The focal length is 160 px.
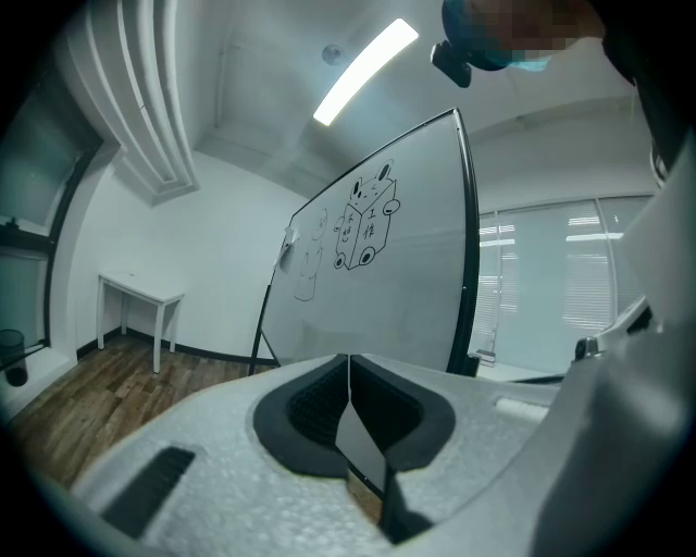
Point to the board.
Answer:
(381, 284)

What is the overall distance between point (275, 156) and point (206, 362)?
9.983ft

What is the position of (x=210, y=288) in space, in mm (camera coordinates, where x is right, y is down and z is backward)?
(-1671, 155, -1651)

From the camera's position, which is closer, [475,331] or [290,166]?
[475,331]

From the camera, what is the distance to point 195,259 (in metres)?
1.54

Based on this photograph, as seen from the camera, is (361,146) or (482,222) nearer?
(482,222)

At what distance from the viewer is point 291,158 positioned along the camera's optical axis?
2.24 metres

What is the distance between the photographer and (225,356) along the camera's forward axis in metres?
1.73

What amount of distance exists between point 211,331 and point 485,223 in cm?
350.1

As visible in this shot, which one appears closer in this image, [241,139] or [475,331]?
[475,331]

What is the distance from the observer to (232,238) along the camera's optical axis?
1.78 meters

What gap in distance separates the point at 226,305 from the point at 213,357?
731mm

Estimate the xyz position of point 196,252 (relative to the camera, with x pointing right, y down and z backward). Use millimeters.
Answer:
(-1816, -278, -1543)

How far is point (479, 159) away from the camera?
160.5 centimetres

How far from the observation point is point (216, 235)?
65.93 inches

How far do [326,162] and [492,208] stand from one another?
262.6 centimetres

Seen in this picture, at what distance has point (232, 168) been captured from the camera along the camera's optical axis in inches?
67.08

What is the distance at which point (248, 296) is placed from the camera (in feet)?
6.26
